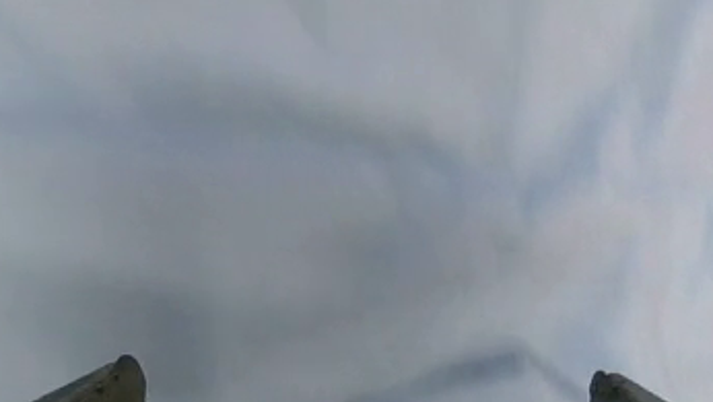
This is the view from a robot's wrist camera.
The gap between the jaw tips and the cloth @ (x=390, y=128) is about 10.4 centimetres.
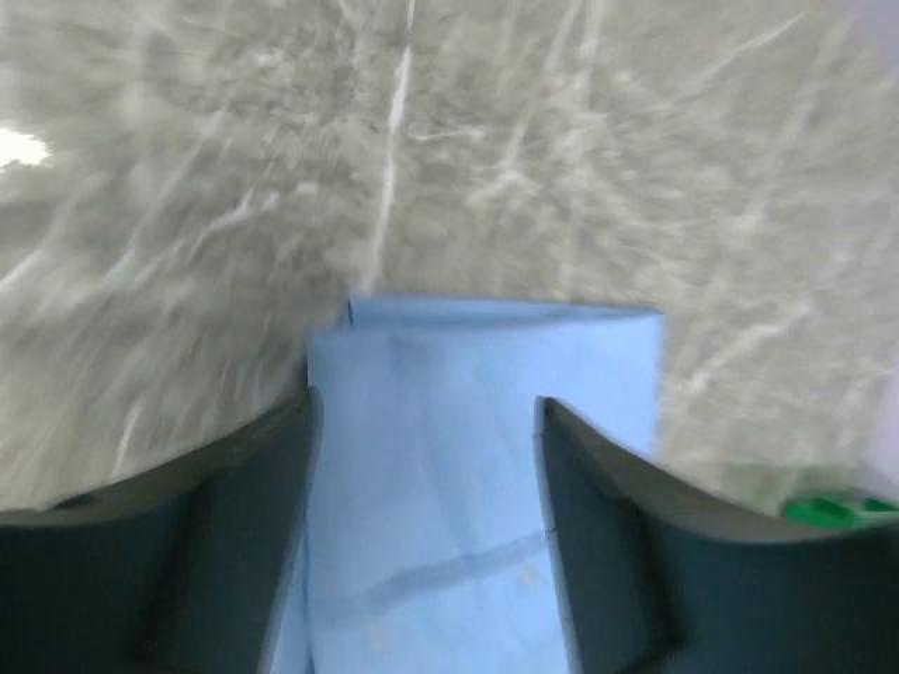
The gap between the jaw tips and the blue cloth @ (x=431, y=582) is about 13.3 centimetres.
